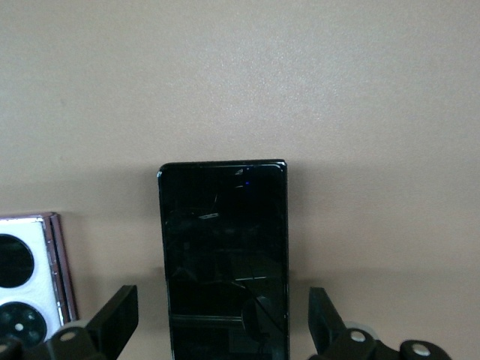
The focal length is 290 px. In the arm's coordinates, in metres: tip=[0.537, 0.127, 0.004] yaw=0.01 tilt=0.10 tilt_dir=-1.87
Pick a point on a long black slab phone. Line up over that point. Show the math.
Long black slab phone: pixel (224, 259)
Where the gripper would land: (224, 293)
Error right in the picture ~ 0.000 m
Error up in the picture ~ 0.021 m
Picture right, in the arm's axes = (cos(yaw), sin(yaw)) = (cos(0.01), sin(0.01)) = (1.000, 0.010)
Picture up, in the arm's axes = (-sin(yaw), cos(yaw)) = (-0.010, 1.000)
Move = error right * picture right + error up * picture up = 0.000 * (1.000, 0.010) + 0.021 * (-0.010, 1.000) = (0.000, 0.021) m
Goal = tip + move = (0.537, 0.127) + (0.000, 0.021) = (0.537, 0.148) m
Length of the move = sqrt(0.000**2 + 0.021**2) = 0.021 m
Lined up to begin with (within 0.02 m)? 0.021 >= 0.02, so no
